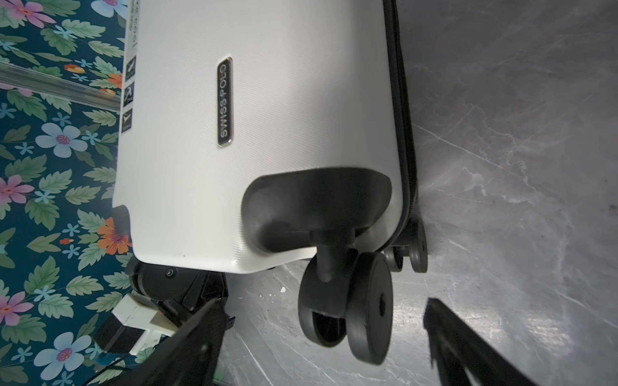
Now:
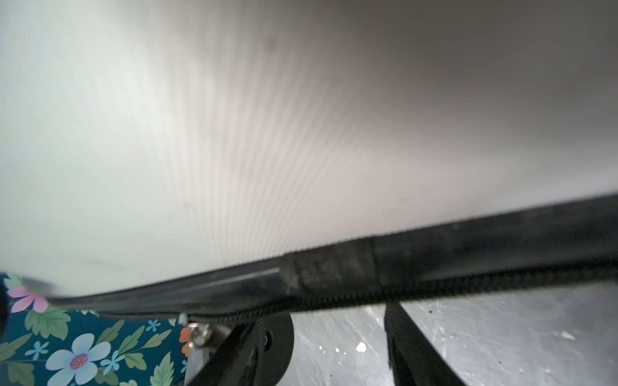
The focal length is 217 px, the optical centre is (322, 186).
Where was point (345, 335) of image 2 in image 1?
[274, 285]
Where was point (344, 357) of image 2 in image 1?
[274, 297]
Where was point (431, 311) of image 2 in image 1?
hidden
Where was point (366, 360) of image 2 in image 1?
[286, 296]
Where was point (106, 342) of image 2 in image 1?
[85, 335]
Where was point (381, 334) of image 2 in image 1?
[293, 279]
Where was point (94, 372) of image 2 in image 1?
[80, 359]
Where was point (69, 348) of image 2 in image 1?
[50, 347]
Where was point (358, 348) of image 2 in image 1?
[281, 291]
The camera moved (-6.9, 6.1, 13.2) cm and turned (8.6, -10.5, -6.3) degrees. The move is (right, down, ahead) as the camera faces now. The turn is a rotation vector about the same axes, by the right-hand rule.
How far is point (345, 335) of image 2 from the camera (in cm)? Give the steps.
In image 1: (274, 285)
Lens distortion: small, but non-square pixels can throw off triangulation
Estimated depth ≈ 26.3 cm
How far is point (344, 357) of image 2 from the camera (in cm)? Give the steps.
In image 1: (274, 297)
Lens distortion: small, but non-square pixels can throw off triangulation
Estimated depth ≈ 25.9 cm
